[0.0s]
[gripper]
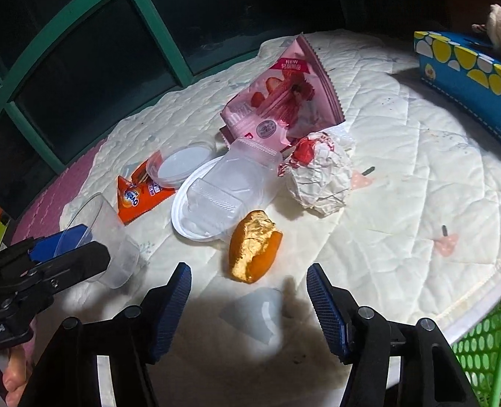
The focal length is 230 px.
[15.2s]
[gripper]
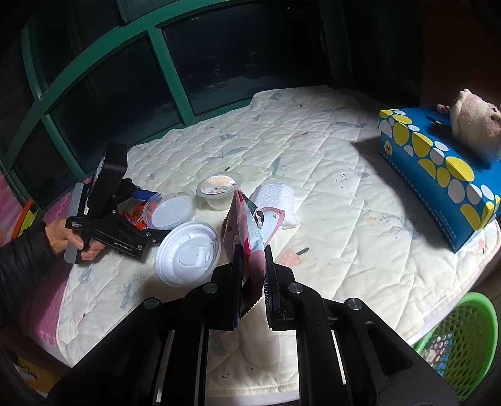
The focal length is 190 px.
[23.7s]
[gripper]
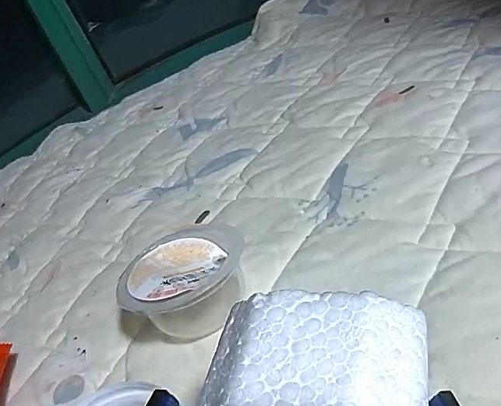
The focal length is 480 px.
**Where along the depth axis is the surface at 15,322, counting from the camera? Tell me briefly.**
About 32.8 cm from the camera.

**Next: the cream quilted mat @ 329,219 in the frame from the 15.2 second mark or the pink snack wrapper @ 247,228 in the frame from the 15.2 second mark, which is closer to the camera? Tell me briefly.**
The pink snack wrapper, by the look of it.

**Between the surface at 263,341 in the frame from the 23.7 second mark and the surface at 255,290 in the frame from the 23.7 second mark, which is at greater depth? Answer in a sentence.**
The surface at 255,290 in the frame from the 23.7 second mark lies farther out.

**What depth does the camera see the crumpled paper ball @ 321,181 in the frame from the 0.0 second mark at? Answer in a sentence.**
The depth is 14.7 cm.

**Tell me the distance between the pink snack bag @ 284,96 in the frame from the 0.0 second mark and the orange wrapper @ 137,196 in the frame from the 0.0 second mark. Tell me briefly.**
Roughly 20.6 cm.

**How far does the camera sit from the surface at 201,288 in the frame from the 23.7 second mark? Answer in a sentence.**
The camera is 21.3 cm from the surface at 201,288 in the frame from the 23.7 second mark.

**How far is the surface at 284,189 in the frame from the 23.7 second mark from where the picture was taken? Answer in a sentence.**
Its depth is about 31.3 cm.

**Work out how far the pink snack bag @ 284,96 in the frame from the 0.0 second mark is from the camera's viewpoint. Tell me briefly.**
18.0 cm from the camera.

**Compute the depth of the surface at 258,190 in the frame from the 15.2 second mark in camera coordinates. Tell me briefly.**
Depth: 26.2 cm.

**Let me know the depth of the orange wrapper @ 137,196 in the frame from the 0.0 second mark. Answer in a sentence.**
It's about 25.9 cm away.

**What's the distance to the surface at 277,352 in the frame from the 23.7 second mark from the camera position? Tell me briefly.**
About 11.1 cm.

